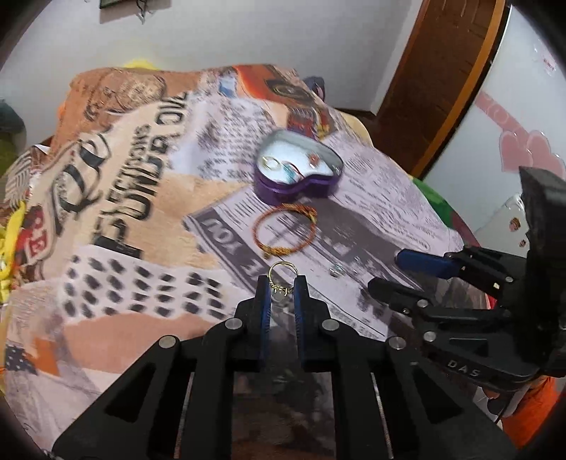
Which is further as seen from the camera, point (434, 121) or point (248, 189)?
point (434, 121)

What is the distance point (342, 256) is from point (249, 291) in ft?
0.281

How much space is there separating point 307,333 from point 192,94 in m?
0.353

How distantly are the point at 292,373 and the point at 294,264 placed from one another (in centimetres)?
9.0

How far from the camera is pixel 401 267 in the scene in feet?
0.583

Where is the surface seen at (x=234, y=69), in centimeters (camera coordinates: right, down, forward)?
(-16.6, -53.8, 58.0)

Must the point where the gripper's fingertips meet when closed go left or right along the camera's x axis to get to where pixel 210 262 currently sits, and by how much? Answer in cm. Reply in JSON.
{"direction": "left", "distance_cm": 5.8}

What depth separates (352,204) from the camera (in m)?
0.242

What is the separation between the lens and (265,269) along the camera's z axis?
173 millimetres

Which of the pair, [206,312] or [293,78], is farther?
[293,78]

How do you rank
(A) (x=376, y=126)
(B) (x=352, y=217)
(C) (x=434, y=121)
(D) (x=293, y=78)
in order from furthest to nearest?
(A) (x=376, y=126) → (C) (x=434, y=121) → (D) (x=293, y=78) → (B) (x=352, y=217)

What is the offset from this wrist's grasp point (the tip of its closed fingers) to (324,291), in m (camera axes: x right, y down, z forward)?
(0.032, 0.014, 0.033)

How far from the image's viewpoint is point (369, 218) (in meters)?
0.223

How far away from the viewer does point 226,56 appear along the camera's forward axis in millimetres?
984

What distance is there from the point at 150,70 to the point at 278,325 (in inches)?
32.38

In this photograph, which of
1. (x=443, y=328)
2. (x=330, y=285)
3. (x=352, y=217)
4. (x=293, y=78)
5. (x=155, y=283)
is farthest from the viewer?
(x=293, y=78)

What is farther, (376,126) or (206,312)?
(376,126)

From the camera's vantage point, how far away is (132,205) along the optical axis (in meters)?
0.146

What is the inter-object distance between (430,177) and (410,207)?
1091 mm

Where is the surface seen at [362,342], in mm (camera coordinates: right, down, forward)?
(28, 41, 67)

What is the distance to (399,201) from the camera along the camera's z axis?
0.256 metres

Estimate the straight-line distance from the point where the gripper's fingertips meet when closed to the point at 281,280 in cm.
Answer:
3.8

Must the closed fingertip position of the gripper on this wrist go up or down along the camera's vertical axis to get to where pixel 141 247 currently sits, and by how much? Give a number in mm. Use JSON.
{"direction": "up", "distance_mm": 21}

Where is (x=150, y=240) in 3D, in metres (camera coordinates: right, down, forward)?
(-0.102, 0.009, 0.145)

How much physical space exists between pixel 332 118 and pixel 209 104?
0.840 feet

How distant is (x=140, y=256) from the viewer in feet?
0.433

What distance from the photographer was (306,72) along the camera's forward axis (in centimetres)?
130.6
